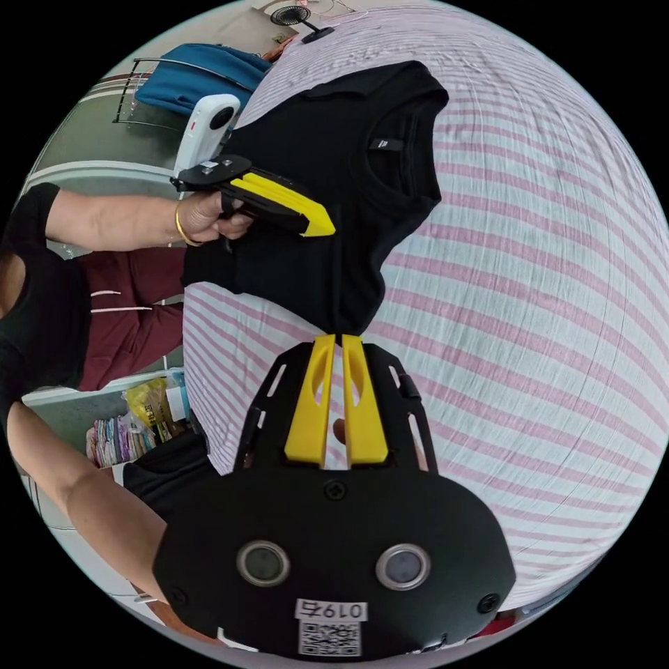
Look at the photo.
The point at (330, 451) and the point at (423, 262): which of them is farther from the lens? The point at (330, 451)
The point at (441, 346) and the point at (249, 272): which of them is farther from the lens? The point at (249, 272)
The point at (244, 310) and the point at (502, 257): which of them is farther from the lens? The point at (244, 310)
